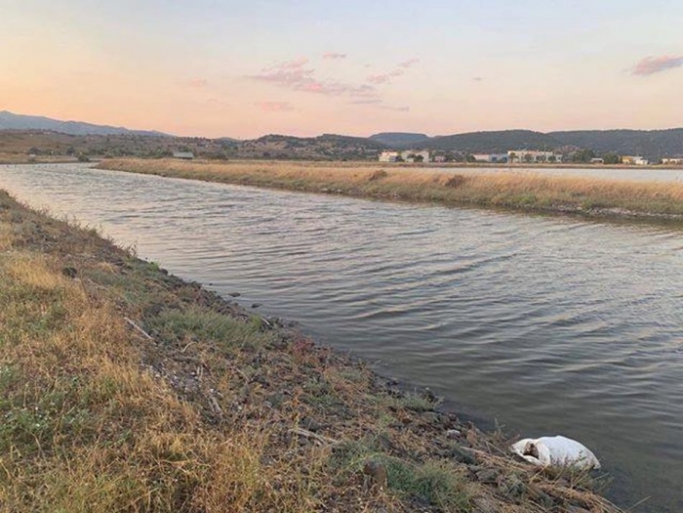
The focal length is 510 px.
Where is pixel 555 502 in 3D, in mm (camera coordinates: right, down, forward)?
(2176, 2498, 5195)

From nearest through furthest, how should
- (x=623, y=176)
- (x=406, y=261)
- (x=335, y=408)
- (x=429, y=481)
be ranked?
(x=429, y=481) → (x=335, y=408) → (x=406, y=261) → (x=623, y=176)

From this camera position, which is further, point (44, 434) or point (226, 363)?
point (226, 363)

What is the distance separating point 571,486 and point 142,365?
196 inches

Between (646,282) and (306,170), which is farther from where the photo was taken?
(306,170)

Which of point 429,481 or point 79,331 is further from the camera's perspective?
point 79,331

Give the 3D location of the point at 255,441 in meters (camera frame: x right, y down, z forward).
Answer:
(-0.77, 1.65, 4.59)

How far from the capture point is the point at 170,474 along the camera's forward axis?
153 inches

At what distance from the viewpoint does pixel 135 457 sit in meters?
4.06

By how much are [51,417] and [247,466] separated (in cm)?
195

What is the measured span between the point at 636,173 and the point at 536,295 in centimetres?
6373

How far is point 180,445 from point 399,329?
7470 millimetres

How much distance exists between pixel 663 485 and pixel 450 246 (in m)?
15.5

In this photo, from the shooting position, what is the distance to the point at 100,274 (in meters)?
11.4

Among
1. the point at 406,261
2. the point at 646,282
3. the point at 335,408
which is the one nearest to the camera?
the point at 335,408

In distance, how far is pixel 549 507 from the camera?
5055mm

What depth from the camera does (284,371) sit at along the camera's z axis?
24.8ft

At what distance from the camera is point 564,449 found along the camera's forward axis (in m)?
6.10

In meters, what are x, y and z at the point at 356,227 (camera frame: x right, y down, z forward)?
(0.80, -1.55, 27.02)

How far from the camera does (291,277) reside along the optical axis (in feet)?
52.4

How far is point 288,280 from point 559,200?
26.2 meters

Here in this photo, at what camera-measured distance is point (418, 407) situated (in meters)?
7.30

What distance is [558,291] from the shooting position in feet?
46.6
